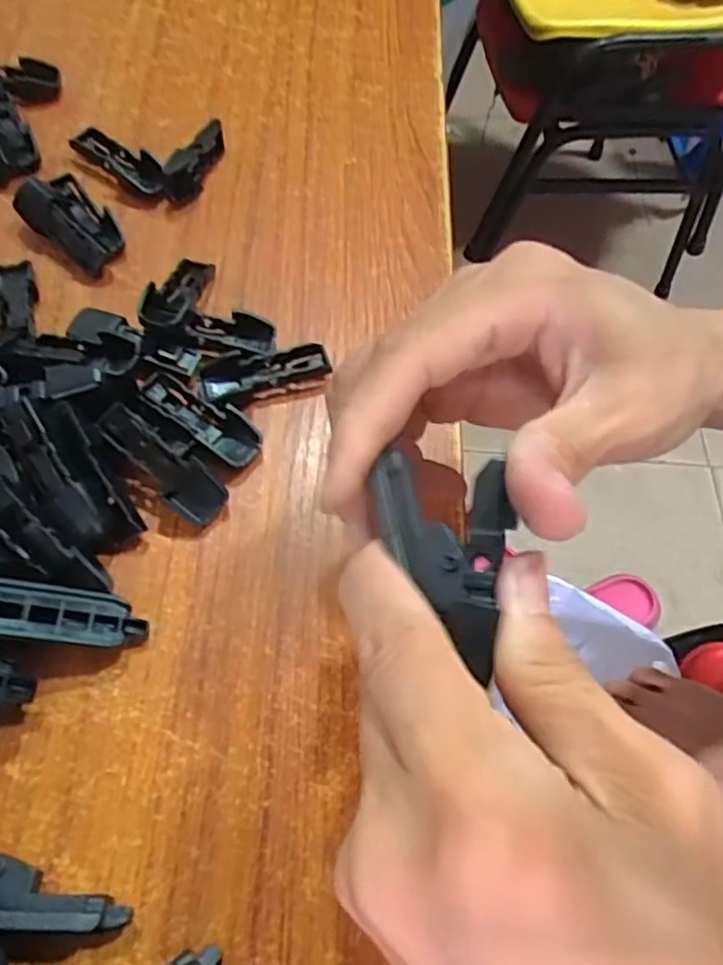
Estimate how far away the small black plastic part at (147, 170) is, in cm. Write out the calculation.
Edge pixels: (69, 145), (223, 134)
Actual size: about 7.3 cm
Apparent size = sqrt((223 - 69)^2 + (145 - 134)^2) = 154 px
Focal length: about 680 px
Distance = focal length * actual size / apparent size = 680 * 7.3 / 154 = 32.2 cm
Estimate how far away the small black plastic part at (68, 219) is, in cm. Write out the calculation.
Edge pixels: (26, 180), (114, 261)
Actual size: about 5.2 cm
Apparent size = sqrt((114 - 26)^2 + (261 - 180)^2) = 120 px
Distance = focal length * actual size / apparent size = 680 * 5.2 / 120 = 29.5 cm
